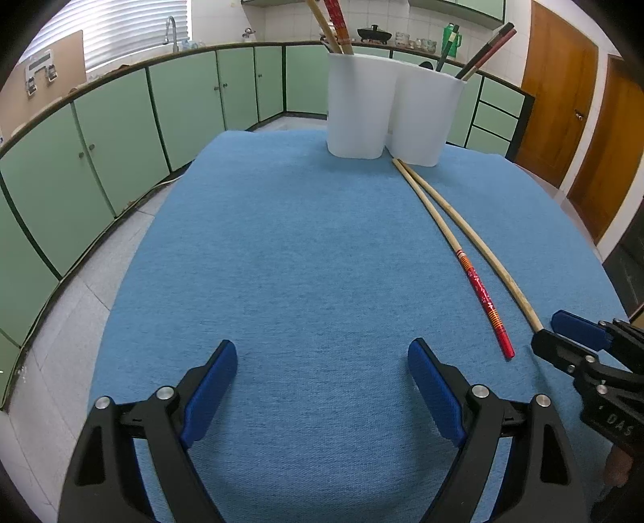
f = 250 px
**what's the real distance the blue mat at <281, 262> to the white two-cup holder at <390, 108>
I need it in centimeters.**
20.1 cm

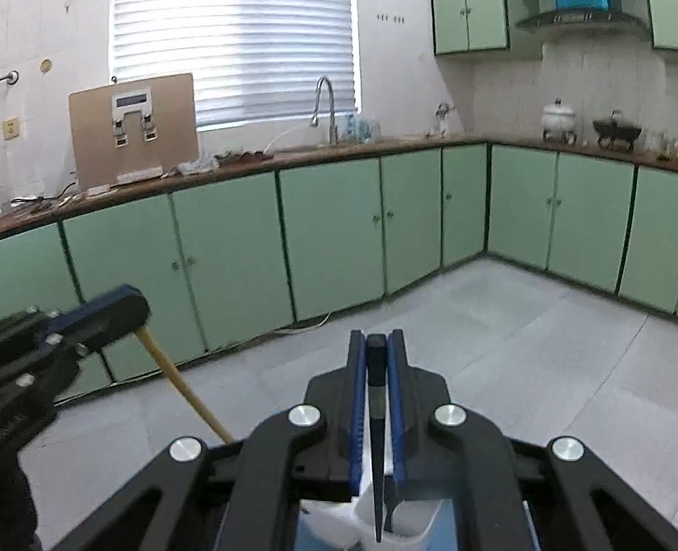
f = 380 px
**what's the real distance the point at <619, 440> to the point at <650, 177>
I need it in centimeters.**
122.2 cm

